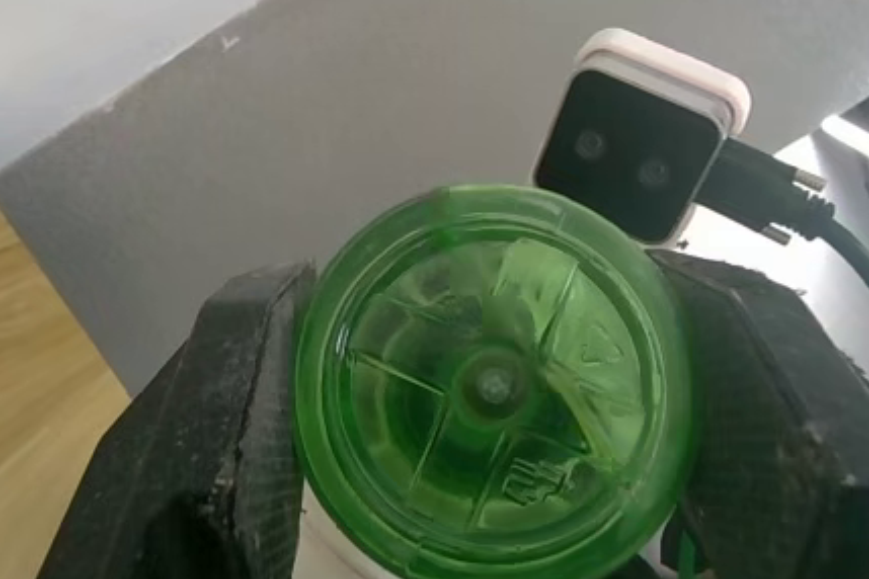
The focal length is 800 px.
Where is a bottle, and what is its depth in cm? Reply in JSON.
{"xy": [495, 383], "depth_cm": 8.2}
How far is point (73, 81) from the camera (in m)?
0.591
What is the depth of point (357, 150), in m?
0.704
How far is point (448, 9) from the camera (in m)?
0.678
